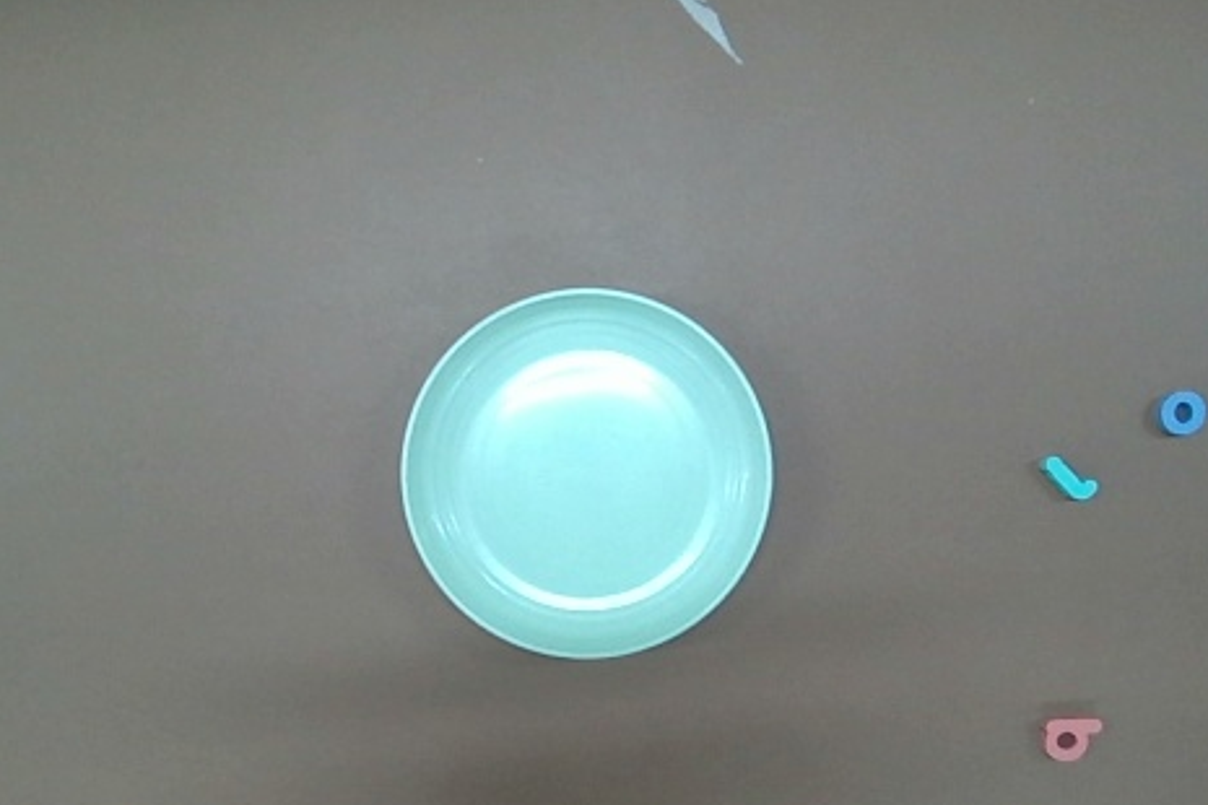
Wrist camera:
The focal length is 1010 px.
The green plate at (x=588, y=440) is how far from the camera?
roughly 554 millimeters
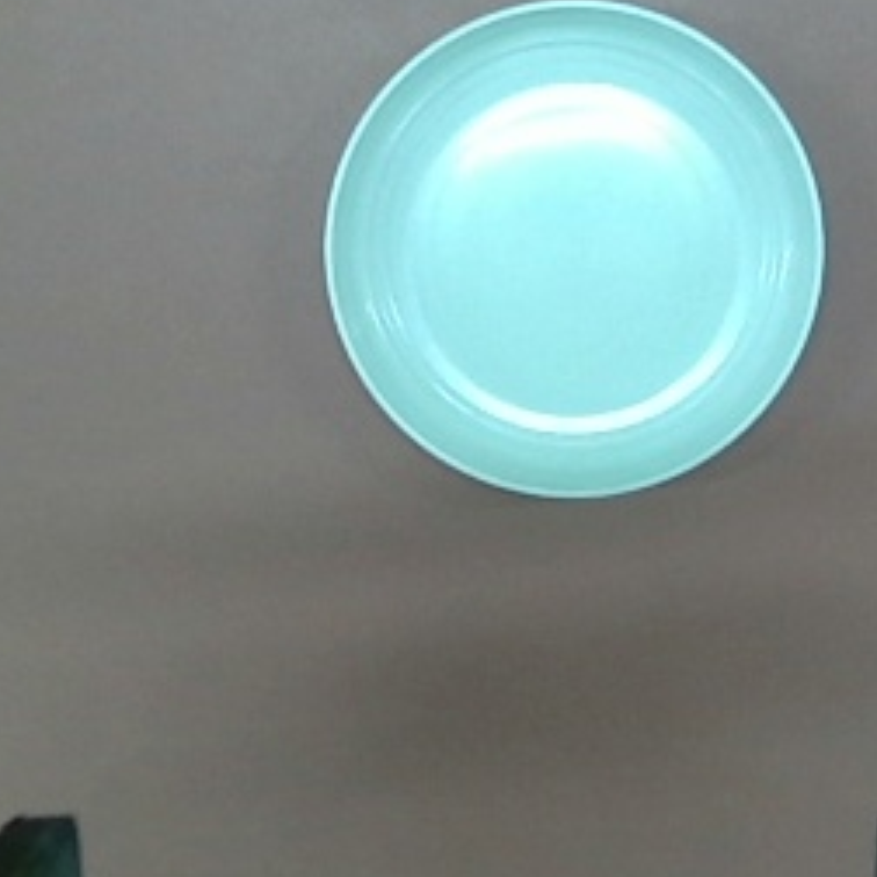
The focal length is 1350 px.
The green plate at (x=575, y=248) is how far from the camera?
roughly 554 millimeters
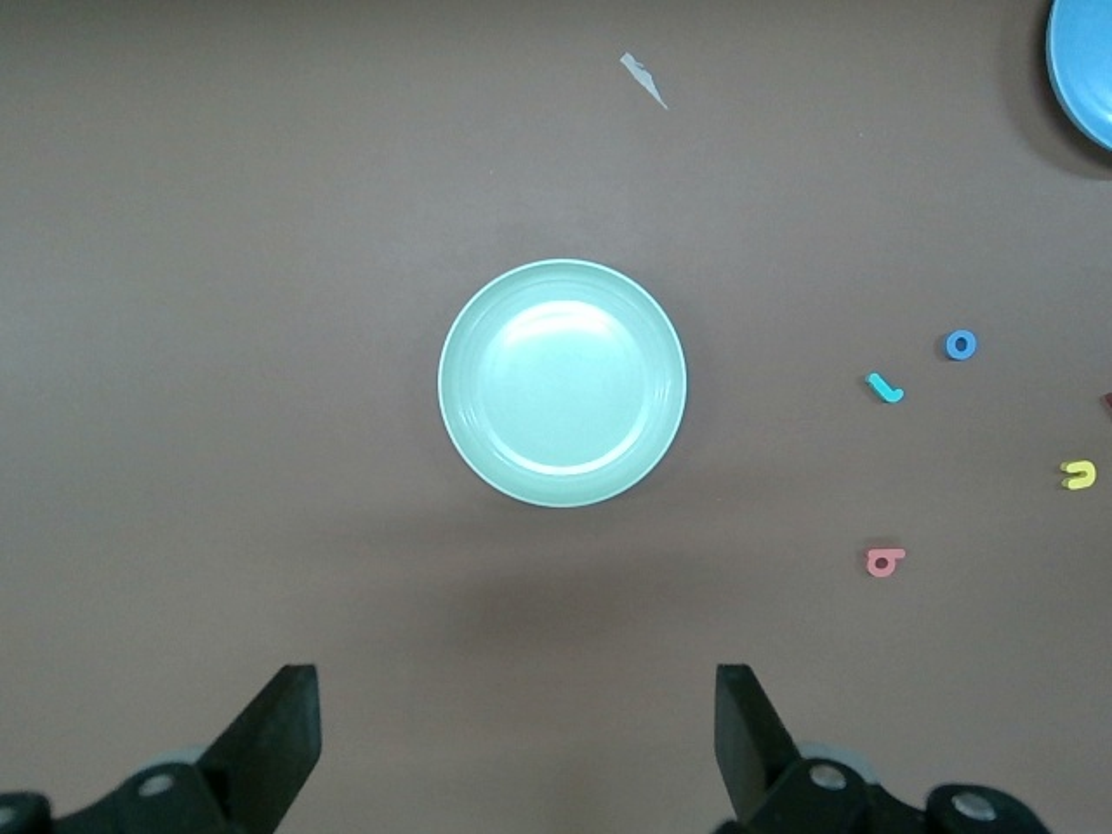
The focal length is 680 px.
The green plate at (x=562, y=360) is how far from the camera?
roughly 554 millimeters
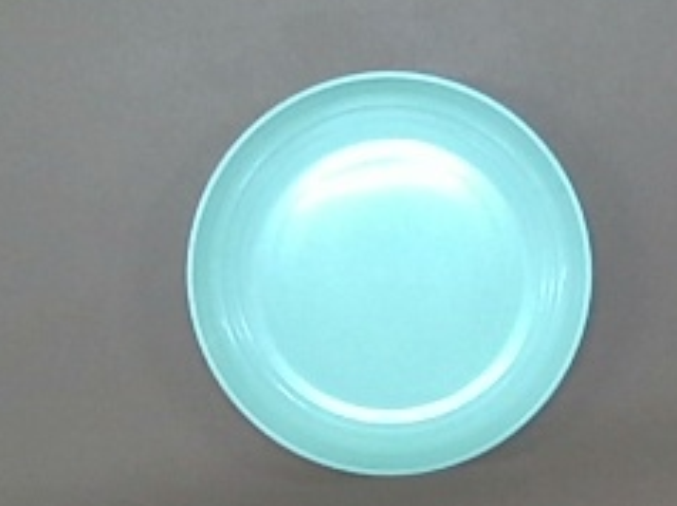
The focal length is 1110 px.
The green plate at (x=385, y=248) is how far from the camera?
roughly 557 millimeters
